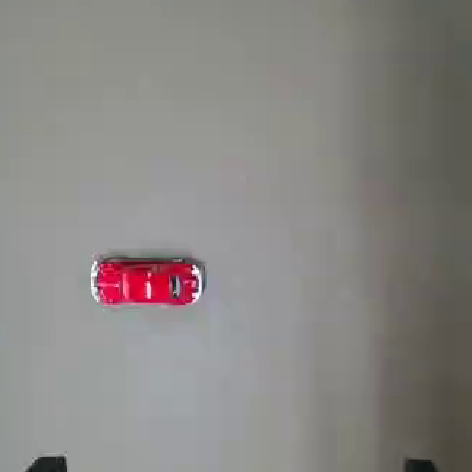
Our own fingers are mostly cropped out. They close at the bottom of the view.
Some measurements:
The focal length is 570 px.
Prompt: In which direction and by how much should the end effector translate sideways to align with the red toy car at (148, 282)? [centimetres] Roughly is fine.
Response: left 12 centimetres

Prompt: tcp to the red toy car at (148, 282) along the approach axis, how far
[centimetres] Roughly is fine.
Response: around 43 centimetres

